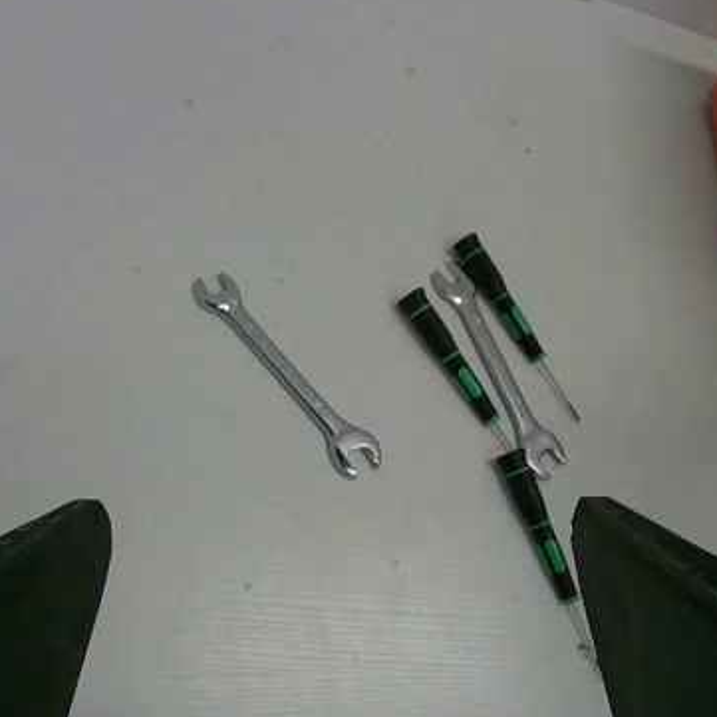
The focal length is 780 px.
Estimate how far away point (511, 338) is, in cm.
51.0
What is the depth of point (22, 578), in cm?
11.3
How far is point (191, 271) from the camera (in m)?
0.438
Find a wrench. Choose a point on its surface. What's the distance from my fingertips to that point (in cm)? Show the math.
Where the fingertips would meet: at (337, 513), depth ≈ 14.9 cm
Wrench: at (225, 302), depth ≈ 43.5 cm
Ahead = object depth - fingertip depth = 43.5 - 14.9 = 28.6 cm
Right of the fingertips ≈ -7.4 cm
Down from the fingertips ≈ -8.6 cm
Total distance = √(ahead² + right² + down²) = √(28.6² + (-7.4)² + (-8.6)²) = 30.8 cm
